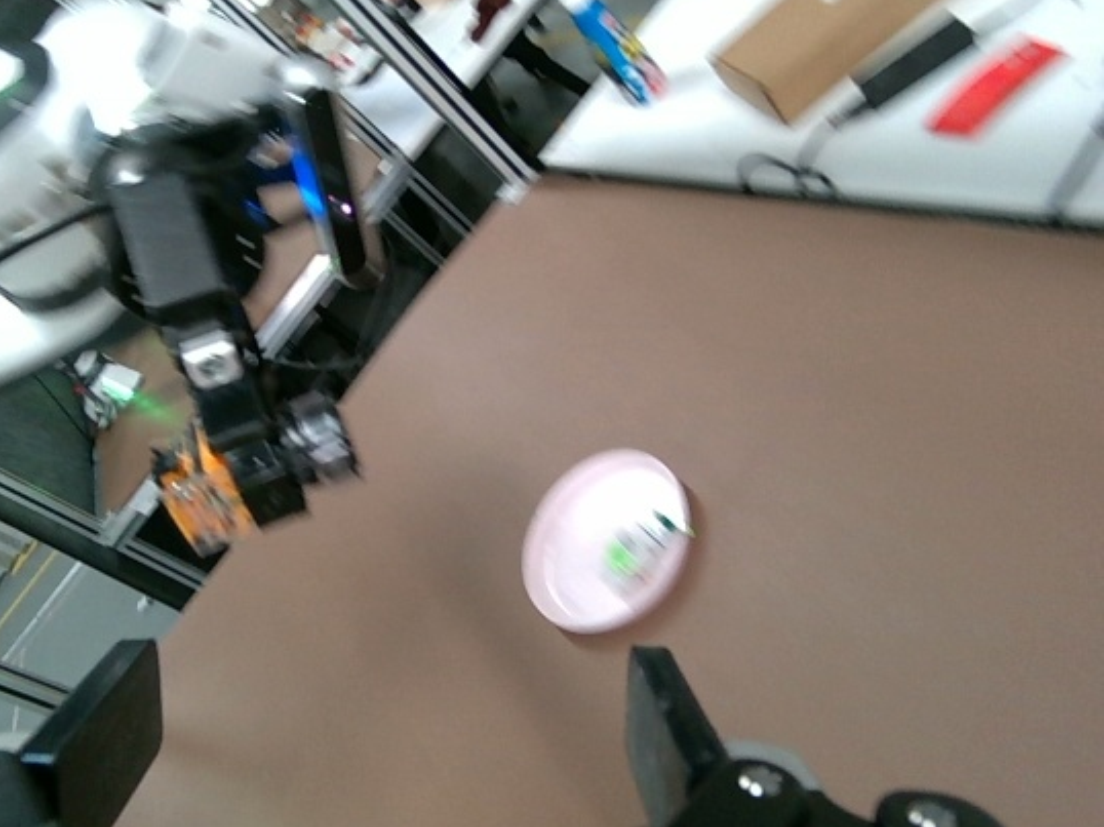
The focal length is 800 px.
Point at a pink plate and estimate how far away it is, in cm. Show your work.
Position in the image: (614, 493)
Edge pixels: (540, 609), (672, 477)
Size in the image = sqrt((672 - 540)^2 + (609 - 477)^2) = 187 px
Actual size ≈ 17.8 cm
Distance from the camera = focal length * actual size / size in the image = 800 * 17.8 / 187 = 76.1 cm
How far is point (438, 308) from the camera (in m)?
1.313
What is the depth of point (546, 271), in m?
1.141
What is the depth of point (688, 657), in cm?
64.6
